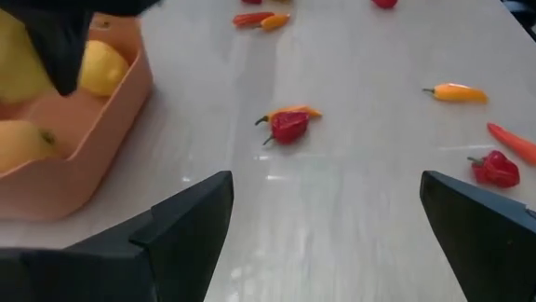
If a wipe transition reveals the image starting from the left edge, is the gripper revealed before or after the fruit at 104,67?
after
If the camera rolled a full turn around its lens axis, which side of the image would the red pepper at 495,171 be on, right or left?
right
Suppose the photo fades out column by column, beginning on the left. Is the shallow orange plastic bin at 46,188 gone before the middle of the picture?
yes
Turning the camera which way, left or right, would fail to move the shallow orange plastic bin at 46,188 toward the centre of the frame?
right
Which direction word would mislead someone about where the fruit at 104,67 is relative to the red pepper at 495,171, right or left?
right
